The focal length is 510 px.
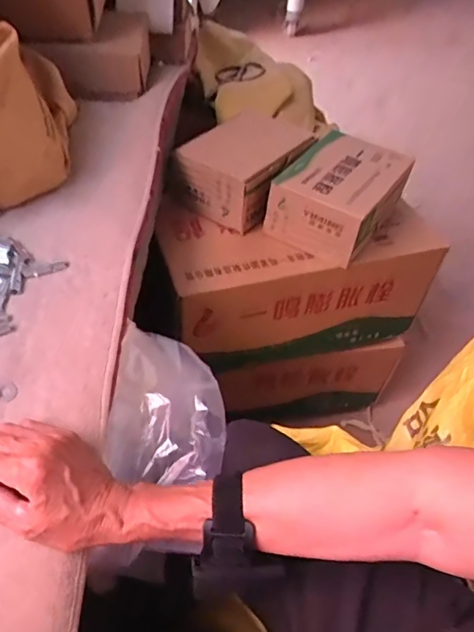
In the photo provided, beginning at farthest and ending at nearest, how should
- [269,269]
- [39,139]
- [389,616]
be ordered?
1. [269,269]
2. [39,139]
3. [389,616]

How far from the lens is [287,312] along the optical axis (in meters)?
0.717

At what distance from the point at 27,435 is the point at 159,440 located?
5.40 inches

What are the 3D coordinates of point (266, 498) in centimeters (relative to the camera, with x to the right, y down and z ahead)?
(2.0, 12.4, 33.3)

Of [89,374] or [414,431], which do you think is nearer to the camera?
[89,374]

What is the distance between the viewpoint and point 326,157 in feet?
2.343

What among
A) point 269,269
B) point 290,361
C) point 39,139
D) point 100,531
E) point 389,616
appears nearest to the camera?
point 100,531

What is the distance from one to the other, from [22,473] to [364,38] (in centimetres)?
205.2

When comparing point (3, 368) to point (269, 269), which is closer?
point (3, 368)

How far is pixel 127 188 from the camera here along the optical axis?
24.01 inches

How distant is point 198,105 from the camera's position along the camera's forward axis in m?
0.935

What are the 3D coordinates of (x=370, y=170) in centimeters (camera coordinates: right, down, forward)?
(16.9, -18.2, 70.9)

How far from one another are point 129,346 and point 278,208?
11.94 inches

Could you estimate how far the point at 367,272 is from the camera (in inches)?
28.19

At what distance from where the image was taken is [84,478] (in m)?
0.341

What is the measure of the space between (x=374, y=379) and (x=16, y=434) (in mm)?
682

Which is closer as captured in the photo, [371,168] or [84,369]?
[84,369]

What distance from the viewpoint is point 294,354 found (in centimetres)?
78.3

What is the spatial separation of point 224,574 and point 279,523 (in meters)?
0.074

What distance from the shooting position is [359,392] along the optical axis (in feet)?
3.034

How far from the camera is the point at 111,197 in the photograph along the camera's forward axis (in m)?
0.602

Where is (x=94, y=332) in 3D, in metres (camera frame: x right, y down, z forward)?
(-0.135, 0.016, 0.468)

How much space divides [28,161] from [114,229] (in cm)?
12.2
